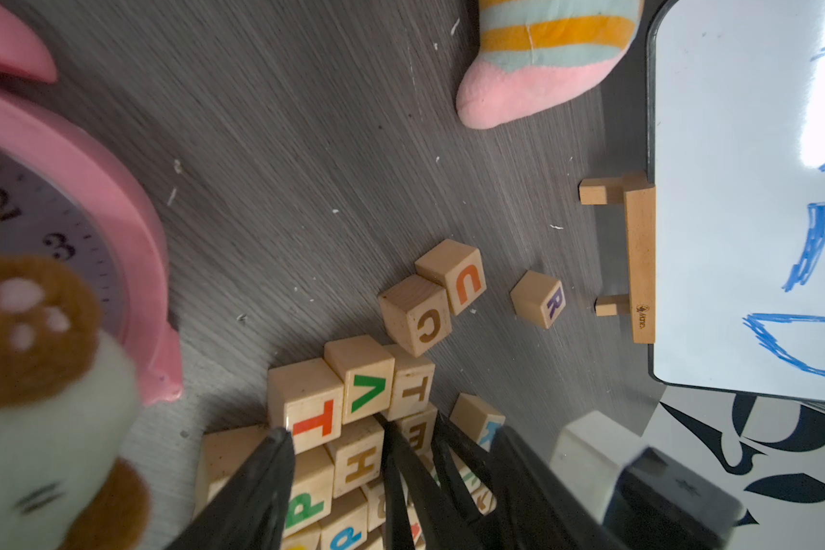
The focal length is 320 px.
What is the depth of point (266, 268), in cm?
15.2
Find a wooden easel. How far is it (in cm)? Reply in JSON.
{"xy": [630, 191], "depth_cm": 25.4}
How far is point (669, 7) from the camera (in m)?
0.196
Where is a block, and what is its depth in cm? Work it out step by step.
Position in the image: (450, 265)
Opposite edges: (435, 246), (478, 296)
Apparent size = √((478 − 435)² + (296 − 246)²) = 66 px
Actual size ≈ 3.9 cm
Distance from the camera = focal length × actual size / apparent size = 320 × 3.9 / 66 = 18.9 cm
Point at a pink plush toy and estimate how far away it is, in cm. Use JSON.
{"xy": [556, 32], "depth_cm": 13.9}
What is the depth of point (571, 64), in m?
0.145
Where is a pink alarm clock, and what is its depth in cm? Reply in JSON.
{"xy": [76, 211], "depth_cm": 9.1}
